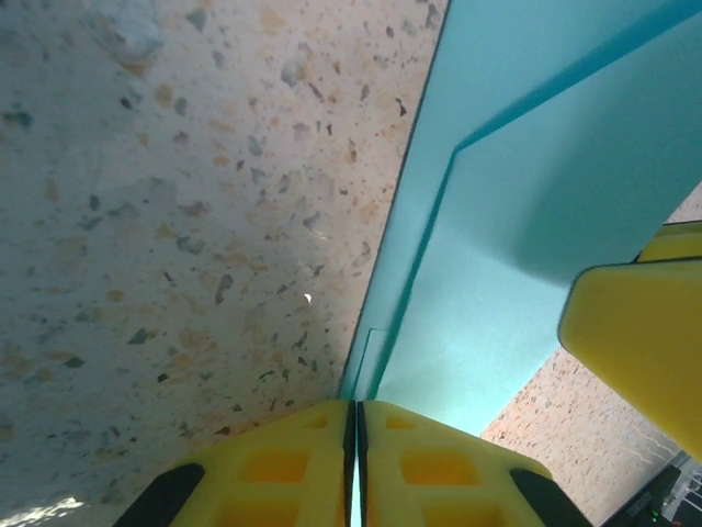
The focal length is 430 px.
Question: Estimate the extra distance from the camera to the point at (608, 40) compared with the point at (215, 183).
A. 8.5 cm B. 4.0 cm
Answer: B.

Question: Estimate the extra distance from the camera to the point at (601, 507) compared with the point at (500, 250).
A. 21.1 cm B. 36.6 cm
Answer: A.

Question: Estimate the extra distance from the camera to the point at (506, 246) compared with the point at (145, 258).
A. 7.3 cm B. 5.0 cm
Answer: B.

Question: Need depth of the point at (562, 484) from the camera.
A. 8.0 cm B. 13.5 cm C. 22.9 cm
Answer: C.

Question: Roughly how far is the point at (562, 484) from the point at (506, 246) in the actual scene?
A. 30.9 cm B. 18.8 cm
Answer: B.

